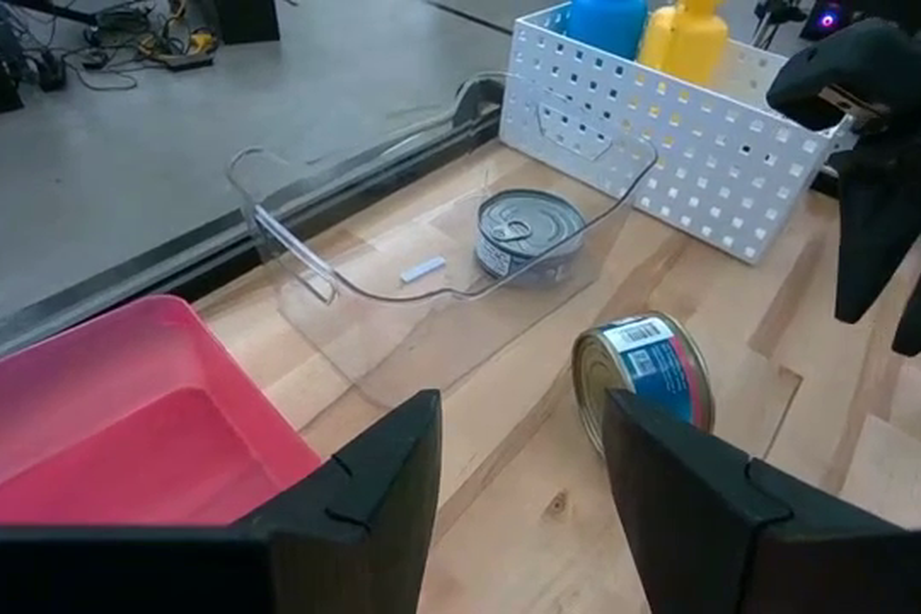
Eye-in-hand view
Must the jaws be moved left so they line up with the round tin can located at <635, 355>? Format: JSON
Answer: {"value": false}
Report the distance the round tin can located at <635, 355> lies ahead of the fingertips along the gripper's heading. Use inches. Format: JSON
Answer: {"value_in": 6.3}
